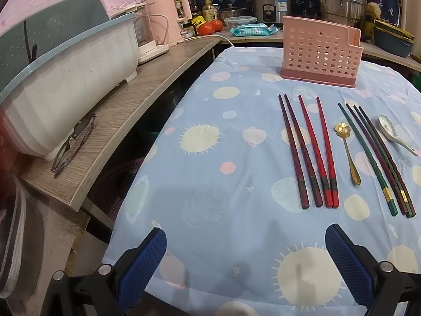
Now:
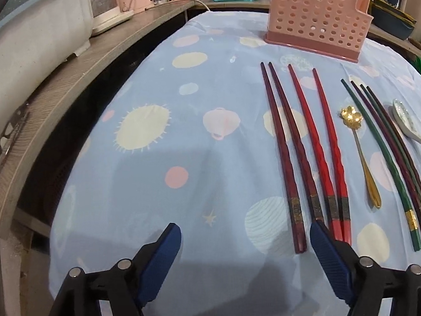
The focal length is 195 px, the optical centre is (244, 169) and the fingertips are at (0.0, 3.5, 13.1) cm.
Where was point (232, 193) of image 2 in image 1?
[263, 176]
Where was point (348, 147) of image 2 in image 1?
[339, 149]
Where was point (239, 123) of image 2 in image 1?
[266, 136]
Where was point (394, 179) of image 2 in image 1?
[373, 168]
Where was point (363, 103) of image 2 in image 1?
[354, 119]
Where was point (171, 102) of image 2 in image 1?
[218, 123]
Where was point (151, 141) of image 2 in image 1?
[208, 147]
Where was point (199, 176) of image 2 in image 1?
[242, 167]
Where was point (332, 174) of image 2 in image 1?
[326, 165]
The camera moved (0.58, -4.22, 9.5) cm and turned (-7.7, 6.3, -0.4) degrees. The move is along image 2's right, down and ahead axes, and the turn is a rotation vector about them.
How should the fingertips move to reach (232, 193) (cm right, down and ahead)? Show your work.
In image 1: (263, 176)
Lens distortion: small
Corrected for the turn = (263, 176) rotated by (7.7, -6.3, 0.4) degrees = (242, 150)
Shift in y = 150 - 193 = -43 px
Pixels from centre = 150 - 169 = -19 px
Depth = (focal length · move down - pixels from centre · move ahead) / shift = (195 · (-4.22) - (-19) · 9.5) / (-43) = (-822.9 - (-180.5)) / (-43) = -642.4 / (-43) = 14.9 cm
Right of the camera = (x - centre x) · depth / focal length = (232 - 244) · 14.9 / 195 = -0.9 cm
Down from the camera = (y - centre y) · depth / focal length = (193 - 169) · 14.9 / 195 = 1.8 cm
Offset = (right, down, depth) - fingertips = (-0.9, 1.8, 14.9) - (0.0, 3.5, 13.1) = (-0.9, -1.7, 1.8) cm
Would closing now pinch that exact spot? no
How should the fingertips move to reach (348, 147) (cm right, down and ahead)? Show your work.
In image 1: (339, 149)
Lens distortion: large, but it has little effect on this depth
Corrected for the turn = (339, 149) rotated by (7.7, -6.3, 0.4) degrees = (316, 124)
Shift in x = 316 - 348 = -32 px
Pixels from centre = 316 - 244 = 72 px
Depth = (focal length · move right - pixels from centre · move ahead) / shift = (195 · 0.58 - 72 · 9.5) / (-32) = (113.1 - 684) / (-32) = -570.9 / (-32) = 17.8 cm
Right of the camera ≈ 10.7 cm
Down from the camera ≈ -2.3 cm
Offset = (right, down, depth) - fingertips = (10.7, -2.3, 17.8) - (0.0, 3.5, 13.1) = (10.7, -5.8, 4.7) cm
Would closing now pinch that exact spot? no
